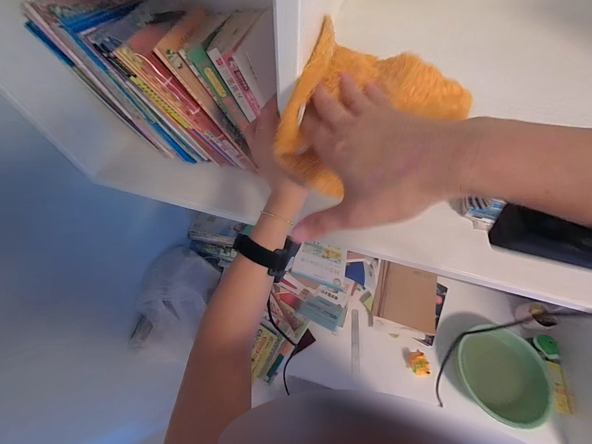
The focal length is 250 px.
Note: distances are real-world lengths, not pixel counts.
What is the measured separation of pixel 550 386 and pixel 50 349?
139.1 centimetres

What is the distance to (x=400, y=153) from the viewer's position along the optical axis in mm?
146

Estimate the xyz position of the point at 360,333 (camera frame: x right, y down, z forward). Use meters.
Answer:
(0.243, 0.417, 0.943)

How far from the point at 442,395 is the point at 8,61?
1312 millimetres

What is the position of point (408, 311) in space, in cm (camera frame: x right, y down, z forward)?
(42.1, 33.5, 94.4)

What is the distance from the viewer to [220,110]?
1.431 feet

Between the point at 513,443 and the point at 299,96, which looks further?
the point at 513,443

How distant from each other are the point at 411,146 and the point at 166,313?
33.45 inches

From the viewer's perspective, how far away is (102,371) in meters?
0.69

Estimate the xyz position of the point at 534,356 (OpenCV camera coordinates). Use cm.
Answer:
(79.1, 44.7, 83.6)

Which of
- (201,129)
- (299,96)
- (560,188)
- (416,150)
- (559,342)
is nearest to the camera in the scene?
(560,188)

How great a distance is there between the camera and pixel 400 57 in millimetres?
237

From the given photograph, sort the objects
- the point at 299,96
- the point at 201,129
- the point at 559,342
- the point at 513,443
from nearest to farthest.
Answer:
the point at 299,96 < the point at 201,129 < the point at 513,443 < the point at 559,342

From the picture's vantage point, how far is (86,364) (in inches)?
25.70

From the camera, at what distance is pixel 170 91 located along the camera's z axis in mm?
394

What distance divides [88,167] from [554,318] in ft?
4.61

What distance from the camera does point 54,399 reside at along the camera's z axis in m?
0.59

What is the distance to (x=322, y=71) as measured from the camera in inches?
8.76

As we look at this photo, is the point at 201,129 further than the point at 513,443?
No

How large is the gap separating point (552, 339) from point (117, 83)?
4.568 feet

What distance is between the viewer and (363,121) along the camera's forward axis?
0.18 metres

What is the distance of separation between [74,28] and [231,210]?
14.12 inches

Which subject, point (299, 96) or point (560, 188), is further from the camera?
point (299, 96)
